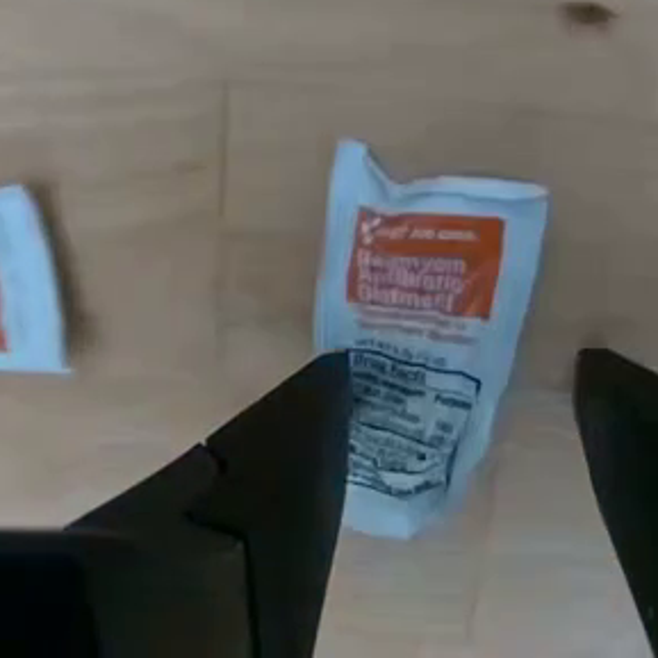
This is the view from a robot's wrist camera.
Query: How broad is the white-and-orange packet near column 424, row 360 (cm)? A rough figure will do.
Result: 3 centimetres
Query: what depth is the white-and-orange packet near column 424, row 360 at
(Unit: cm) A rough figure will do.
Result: 11 centimetres
